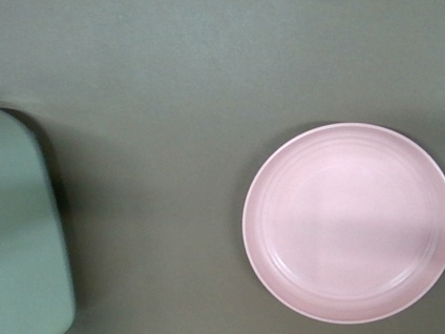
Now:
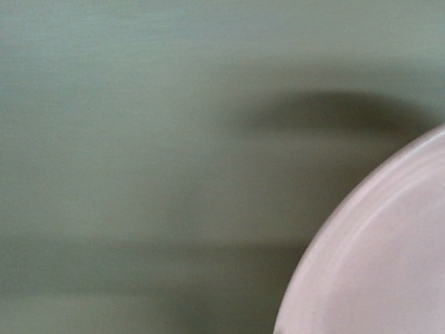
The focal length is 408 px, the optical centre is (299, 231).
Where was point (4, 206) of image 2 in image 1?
[224, 144]
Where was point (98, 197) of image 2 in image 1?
[275, 143]
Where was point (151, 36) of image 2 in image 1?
[320, 53]
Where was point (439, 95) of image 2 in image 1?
out of view
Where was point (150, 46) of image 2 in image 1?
[319, 58]
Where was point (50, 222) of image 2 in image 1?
[246, 155]
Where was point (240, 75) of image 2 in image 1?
[367, 76]
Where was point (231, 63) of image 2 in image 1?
[362, 70]
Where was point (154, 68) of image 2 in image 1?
[319, 71]
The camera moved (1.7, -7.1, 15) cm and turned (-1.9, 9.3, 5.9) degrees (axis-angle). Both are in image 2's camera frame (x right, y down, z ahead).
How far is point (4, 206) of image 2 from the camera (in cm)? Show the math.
Match in image 1: (224, 144)
Lens distortion: small
Without the rotation = (224, 144) rotated by (1.9, -9.3, -5.9) degrees = (142, 137)
Shift in x = 142 − 4 = 138 px
Pixels from centre = 142 − 299 = -157 px
Depth = (focal length × move right − pixels from centre × move ahead) / shift = (408 × 1.7 − (-157) × 15) / 138 = (693.6 − (-2355)) / 138 = 3048.6 / 138 = 22.1 cm
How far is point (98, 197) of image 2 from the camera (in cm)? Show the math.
Match in image 1: (275, 143)
Lens distortion: small
Without the rotation = (275, 143) rotated by (1.9, -9.3, -5.9) degrees = (197, 133)
Shift in x = 197 − 98 = 99 px
Pixels from centre = 197 − 299 = -102 px
Depth = (focal length × move right − pixels from centre × move ahead) / shift = (408 × 1.7 − (-102) × 15) / 99 = (693.6 − (-1530)) / 99 = 2223.6 / 99 = 22.5 cm
